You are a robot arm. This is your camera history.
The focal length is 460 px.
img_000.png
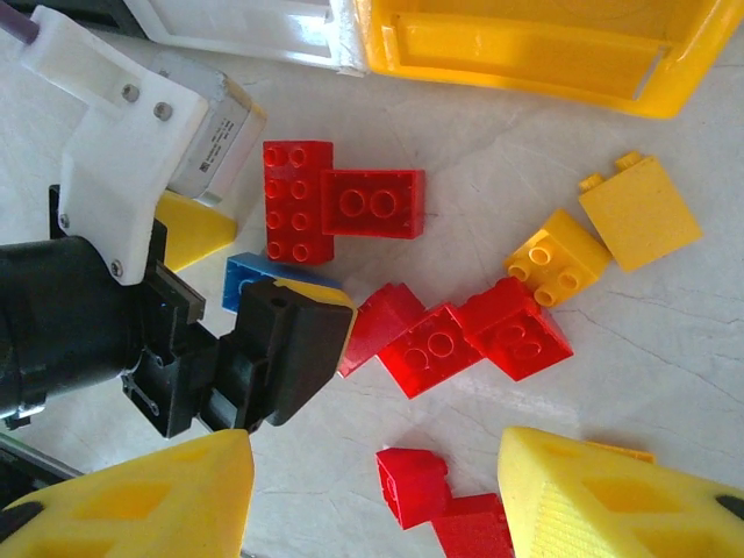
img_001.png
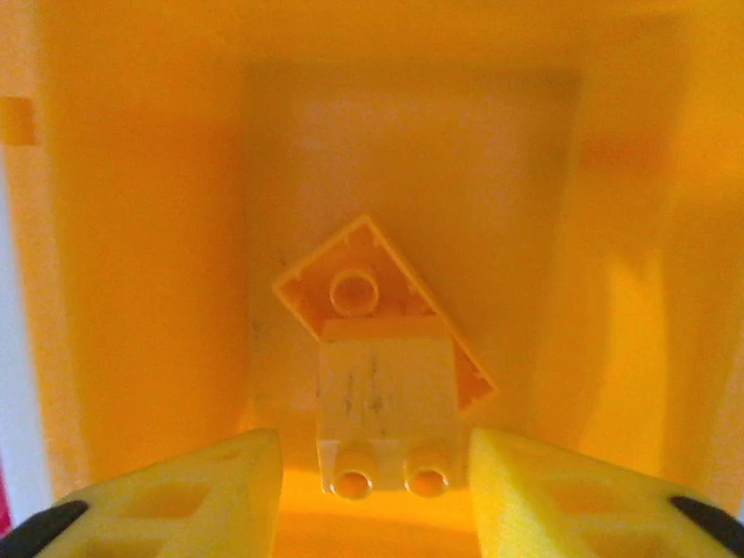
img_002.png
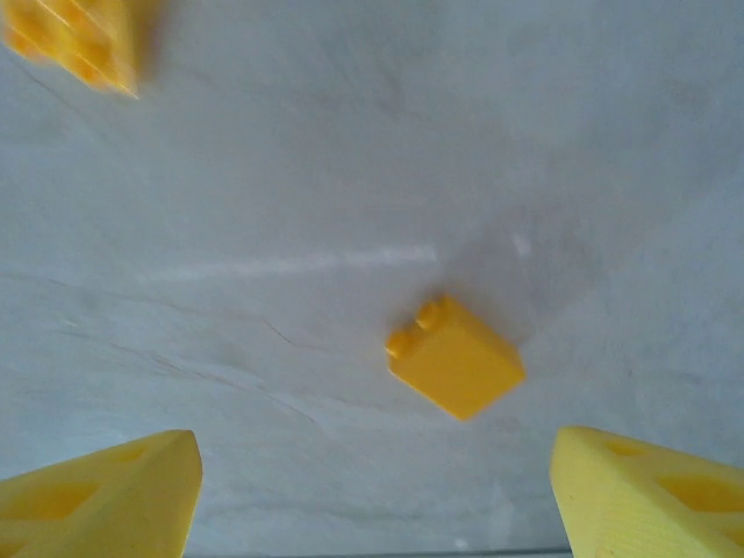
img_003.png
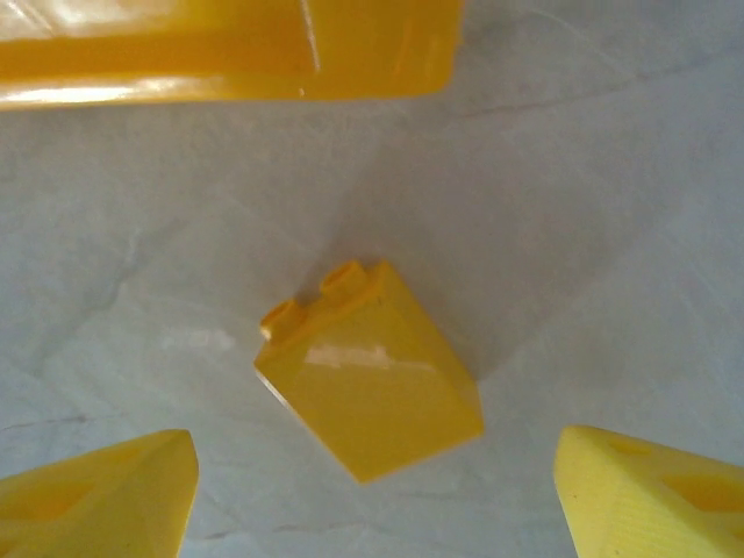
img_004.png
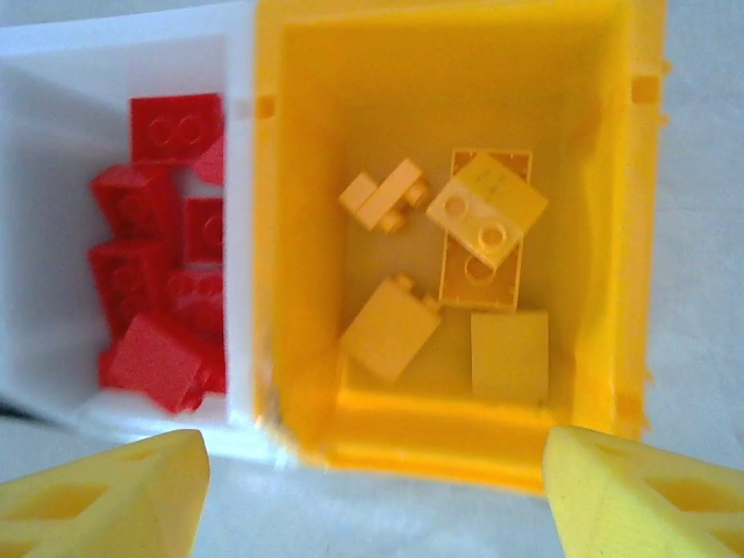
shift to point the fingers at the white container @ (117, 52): 9 cm to the left, 7 cm up.
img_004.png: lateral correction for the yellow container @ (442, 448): Right.
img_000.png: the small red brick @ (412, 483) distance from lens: 25 cm.
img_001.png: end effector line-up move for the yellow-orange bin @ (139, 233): 5 cm to the left, 4 cm up.
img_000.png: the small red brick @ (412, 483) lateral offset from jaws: 2 cm to the right.
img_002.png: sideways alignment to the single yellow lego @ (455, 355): 3 cm to the right.
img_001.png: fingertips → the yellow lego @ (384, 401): 1 cm.
